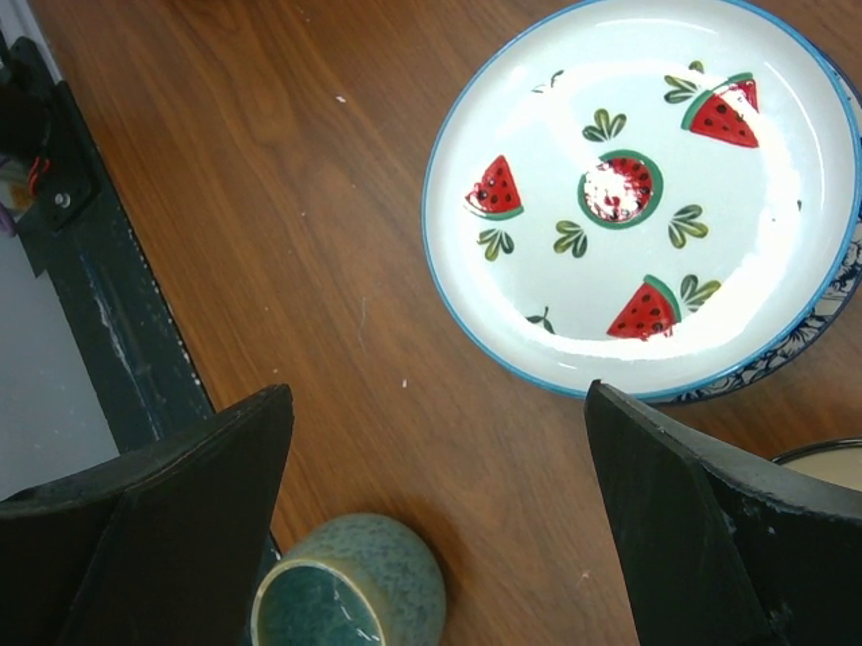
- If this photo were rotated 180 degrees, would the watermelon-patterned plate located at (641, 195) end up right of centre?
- no
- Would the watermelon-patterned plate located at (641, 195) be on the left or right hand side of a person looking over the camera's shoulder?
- right
